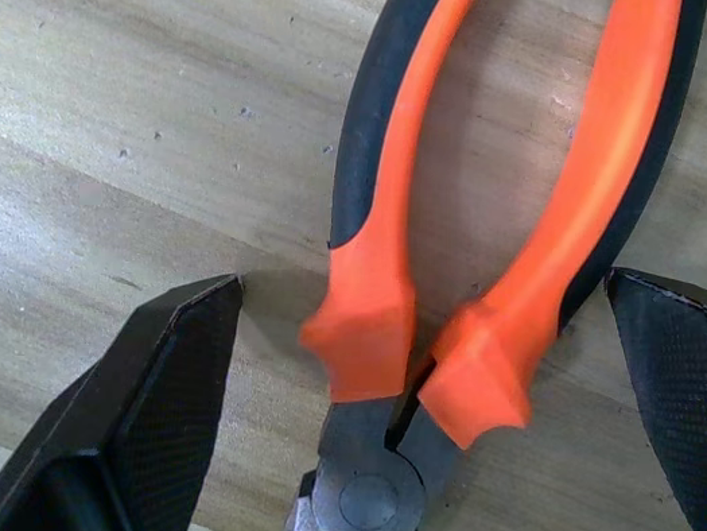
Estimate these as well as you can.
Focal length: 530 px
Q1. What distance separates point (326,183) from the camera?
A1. Approximately 10.4 centimetres.

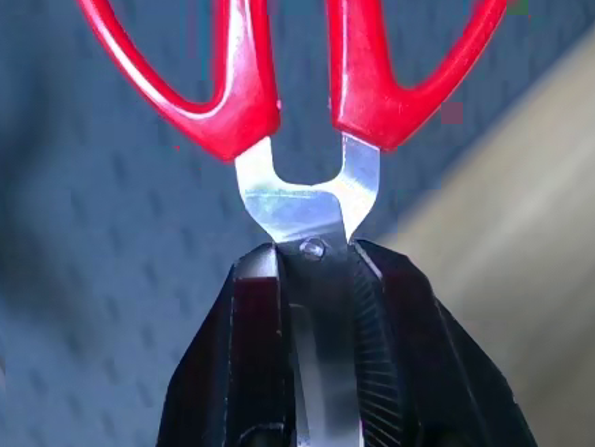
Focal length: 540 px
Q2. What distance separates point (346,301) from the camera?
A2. Approximately 9.7 centimetres.

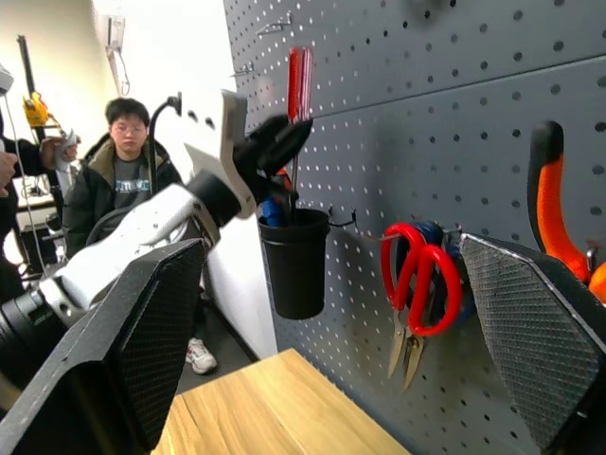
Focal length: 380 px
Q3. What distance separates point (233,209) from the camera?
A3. Approximately 32.6 centimetres.

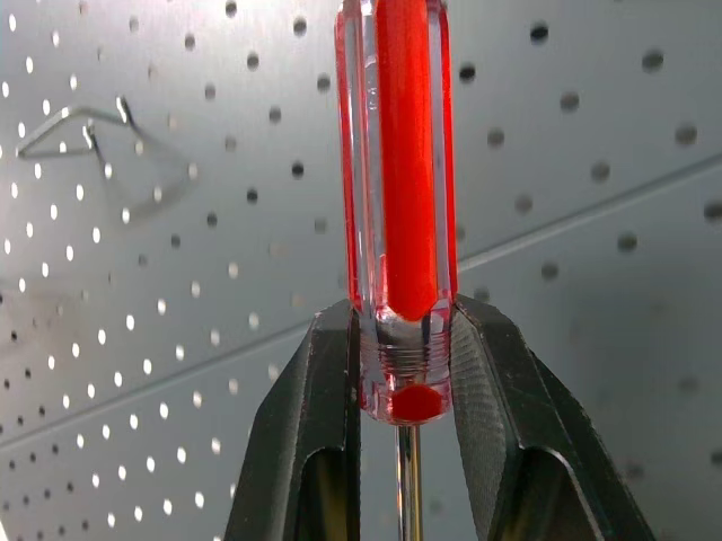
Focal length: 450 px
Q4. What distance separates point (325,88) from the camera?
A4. Approximately 18.5 centimetres.

